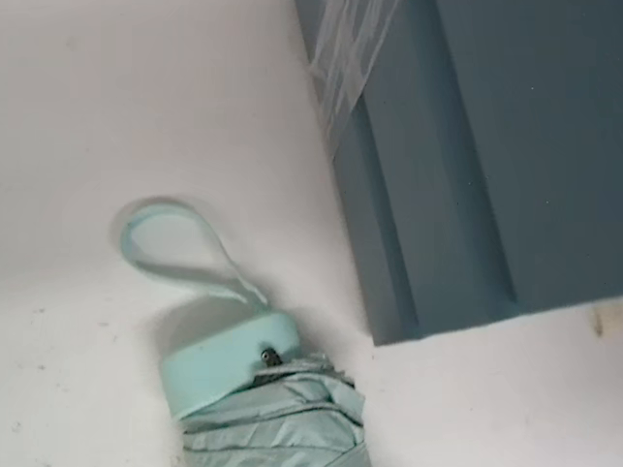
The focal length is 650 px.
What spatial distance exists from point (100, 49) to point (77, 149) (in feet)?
0.146

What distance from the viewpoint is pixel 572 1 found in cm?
9.4

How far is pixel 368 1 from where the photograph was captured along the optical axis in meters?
0.187

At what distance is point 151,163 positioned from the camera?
29.7cm

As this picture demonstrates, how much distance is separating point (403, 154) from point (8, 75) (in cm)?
19.4

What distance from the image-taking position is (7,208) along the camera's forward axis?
0.946 ft

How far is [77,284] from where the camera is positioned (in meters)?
0.285

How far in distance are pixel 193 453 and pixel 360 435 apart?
6.3 centimetres

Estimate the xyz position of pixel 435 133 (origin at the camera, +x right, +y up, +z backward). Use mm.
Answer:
(32, 24, -160)

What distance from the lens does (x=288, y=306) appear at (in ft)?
0.955

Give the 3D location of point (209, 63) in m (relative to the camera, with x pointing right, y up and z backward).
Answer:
(-0.045, 0.074, -0.308)

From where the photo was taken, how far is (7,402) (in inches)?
10.85

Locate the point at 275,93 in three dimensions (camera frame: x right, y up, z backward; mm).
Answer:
(-15, 62, -309)

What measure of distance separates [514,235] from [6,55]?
0.251 m

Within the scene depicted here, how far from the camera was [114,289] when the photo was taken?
286mm

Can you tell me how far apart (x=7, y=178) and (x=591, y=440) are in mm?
280

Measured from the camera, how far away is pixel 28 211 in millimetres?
289
